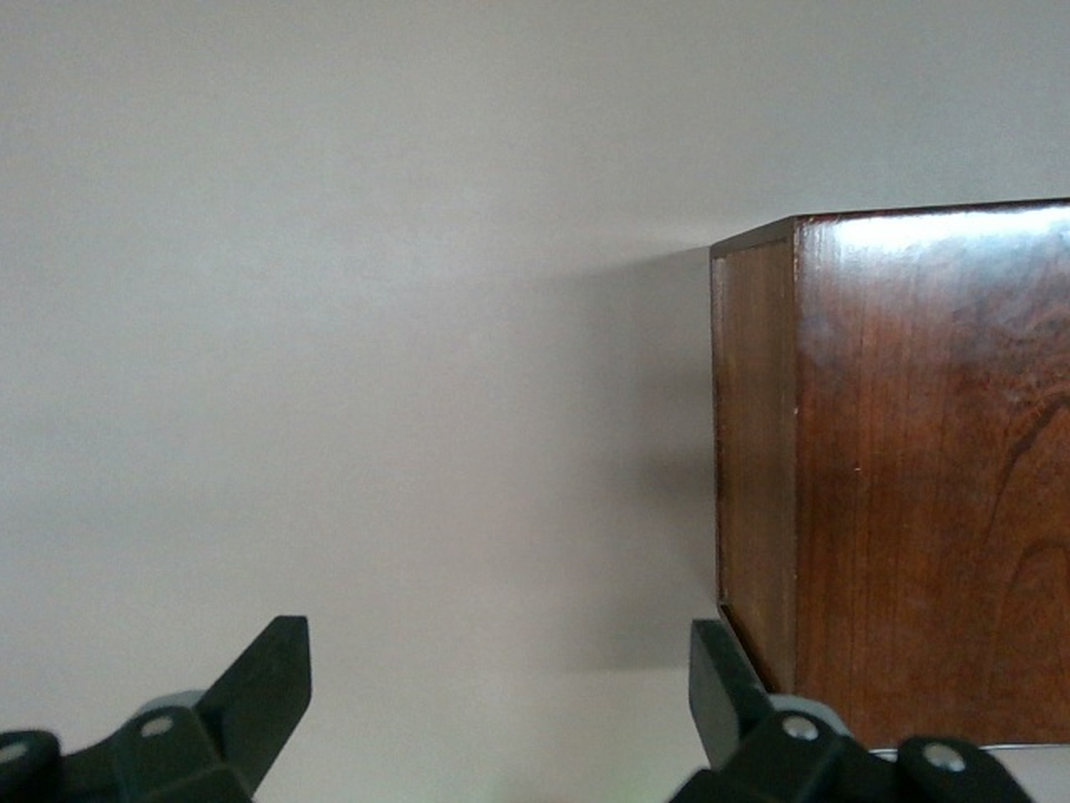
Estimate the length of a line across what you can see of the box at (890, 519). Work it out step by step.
True span ≈ 33.4 cm
Edges: (890, 211), (890, 743)
Apparent span = 743 - 211 = 532 px
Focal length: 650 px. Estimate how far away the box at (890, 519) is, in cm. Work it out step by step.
Distance from the camera = focal length * true span / apparent span = 650 * 33.4 / 532 = 40.8 cm
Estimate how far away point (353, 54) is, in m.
0.562
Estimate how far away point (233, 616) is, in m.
0.648
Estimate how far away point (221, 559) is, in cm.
63.9
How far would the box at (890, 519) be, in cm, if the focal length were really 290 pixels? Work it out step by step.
Distance from the camera = focal length * true span / apparent span = 290 * 33.4 / 532 = 18.2 cm
